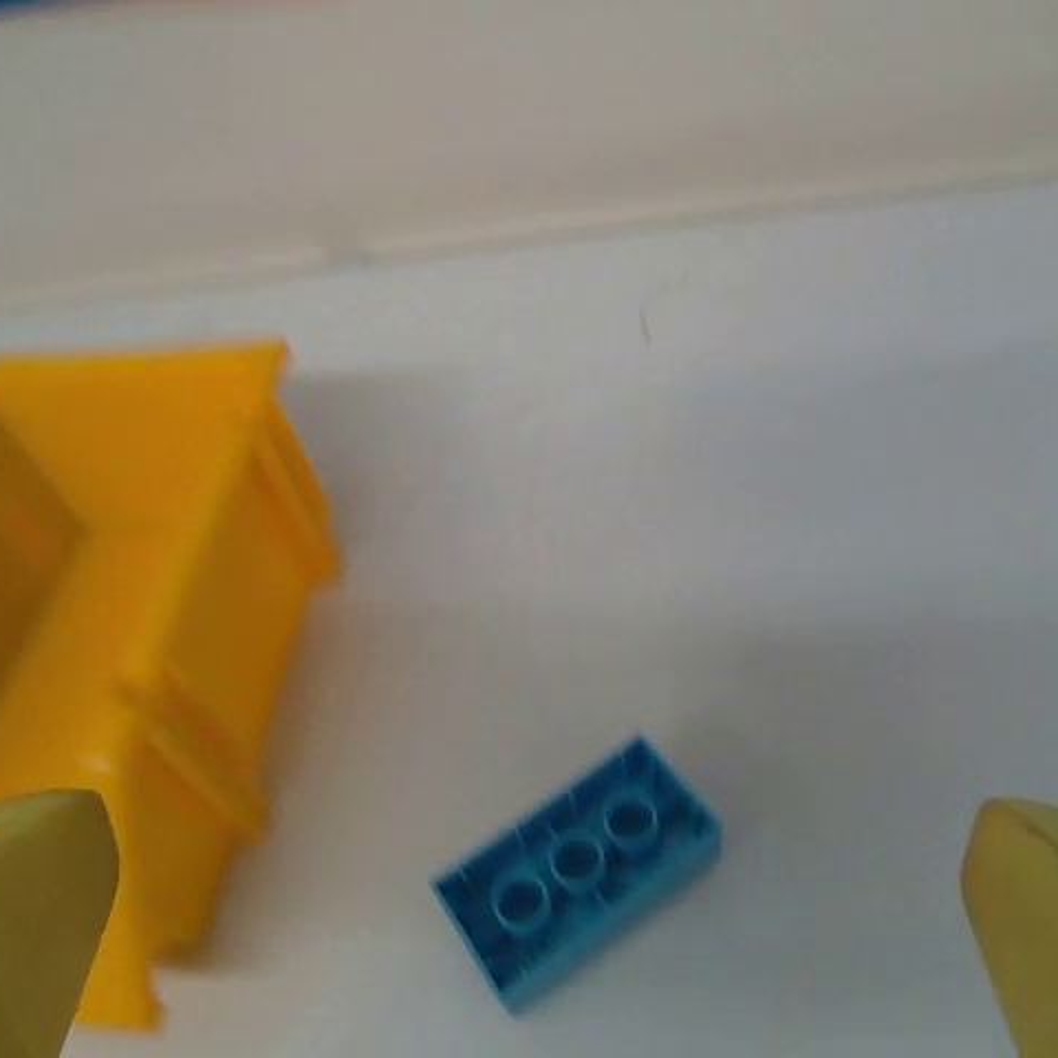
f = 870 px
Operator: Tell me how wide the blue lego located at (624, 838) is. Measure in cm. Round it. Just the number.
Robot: 3
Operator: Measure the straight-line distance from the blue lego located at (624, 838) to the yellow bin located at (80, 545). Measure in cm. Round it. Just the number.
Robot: 23
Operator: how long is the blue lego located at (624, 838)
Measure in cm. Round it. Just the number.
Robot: 6
